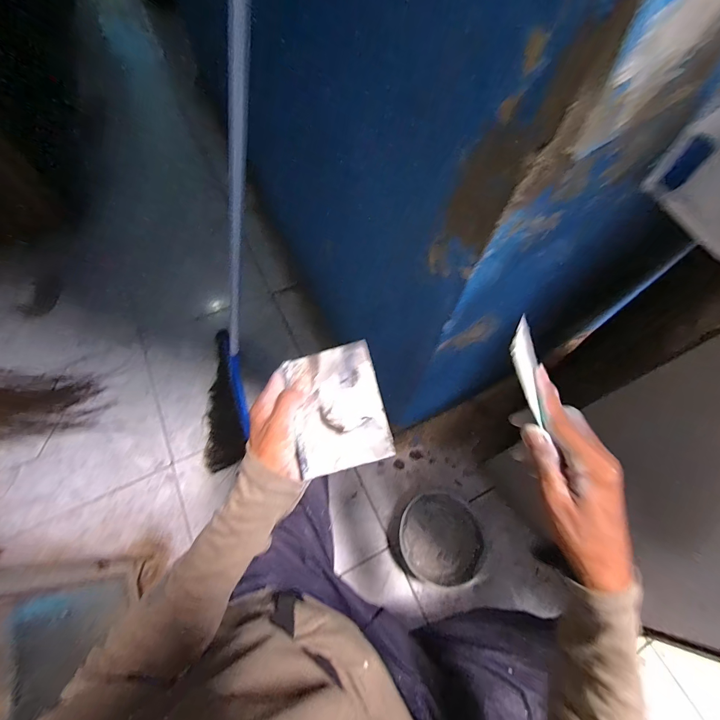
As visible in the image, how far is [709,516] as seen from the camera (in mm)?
560

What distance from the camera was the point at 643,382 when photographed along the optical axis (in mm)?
716

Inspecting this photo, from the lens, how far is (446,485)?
0.840 metres

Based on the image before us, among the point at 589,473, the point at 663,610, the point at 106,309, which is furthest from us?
the point at 106,309

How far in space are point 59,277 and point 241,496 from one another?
1.178 meters

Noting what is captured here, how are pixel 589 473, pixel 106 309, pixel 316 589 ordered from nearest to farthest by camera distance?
1. pixel 589 473
2. pixel 316 589
3. pixel 106 309

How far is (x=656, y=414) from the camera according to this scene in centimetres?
68.3

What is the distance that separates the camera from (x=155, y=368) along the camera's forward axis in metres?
0.973

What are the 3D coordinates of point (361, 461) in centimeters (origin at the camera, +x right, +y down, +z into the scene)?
(0.2, 9.7, 32.5)

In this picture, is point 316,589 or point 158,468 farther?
point 158,468

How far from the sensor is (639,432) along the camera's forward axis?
703 mm

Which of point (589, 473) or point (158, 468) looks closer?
point (589, 473)

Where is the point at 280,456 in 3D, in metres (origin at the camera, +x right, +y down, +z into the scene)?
(-0.073, 0.089, 0.314)

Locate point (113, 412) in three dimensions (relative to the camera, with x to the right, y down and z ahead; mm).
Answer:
(-660, 141, 915)

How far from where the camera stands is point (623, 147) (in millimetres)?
232

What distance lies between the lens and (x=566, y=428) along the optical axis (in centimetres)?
27.9

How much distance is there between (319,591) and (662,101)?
64.9 centimetres

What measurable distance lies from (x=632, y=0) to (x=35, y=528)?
1.212 meters

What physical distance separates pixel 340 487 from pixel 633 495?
620mm

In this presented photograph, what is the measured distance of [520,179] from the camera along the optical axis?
0.216 m

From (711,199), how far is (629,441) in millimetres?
651

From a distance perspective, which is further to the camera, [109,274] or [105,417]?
[109,274]

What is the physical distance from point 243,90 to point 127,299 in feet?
3.061
